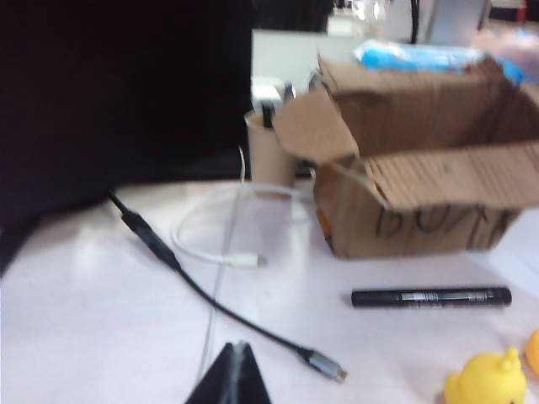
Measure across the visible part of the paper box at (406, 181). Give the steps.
Actual size: about 18.8 cm
Edge pixels: (406, 72), (406, 254)
Size in pixels = 254 - 72 = 182 px
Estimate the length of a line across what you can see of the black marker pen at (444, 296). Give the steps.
Actual size: about 13.9 cm
Edge pixels: (351, 298), (510, 295)
Size in pixels = sqrt((510 - 351)^2 + (298 - 295)^2) = 159 px
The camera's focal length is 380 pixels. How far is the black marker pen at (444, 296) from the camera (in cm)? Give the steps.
Depth = focal length * actual size / size in pixels = 380 * 13.9 / 159 = 33.2 cm
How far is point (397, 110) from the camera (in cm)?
39.0
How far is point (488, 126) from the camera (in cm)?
41.4
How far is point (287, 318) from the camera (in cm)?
31.2
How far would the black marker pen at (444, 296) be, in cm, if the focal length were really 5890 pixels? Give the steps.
Depth = focal length * actual size / size in pixels = 5890 * 13.9 / 159 = 514.9 cm
